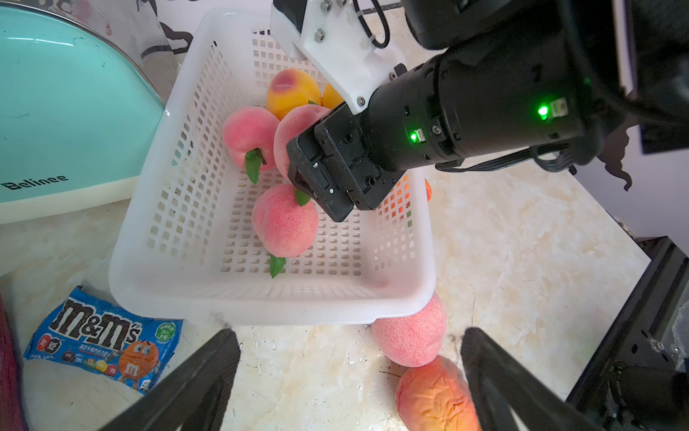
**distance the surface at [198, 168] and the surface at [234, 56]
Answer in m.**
About 0.169 m.

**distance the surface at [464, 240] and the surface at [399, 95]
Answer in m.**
About 0.294 m.

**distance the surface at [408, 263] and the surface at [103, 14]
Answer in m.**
About 0.332 m.

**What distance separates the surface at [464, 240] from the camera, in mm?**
About 368 mm.

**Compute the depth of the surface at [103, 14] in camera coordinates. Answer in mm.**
About 194 mm.

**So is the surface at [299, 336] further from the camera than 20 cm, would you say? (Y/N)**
Y.

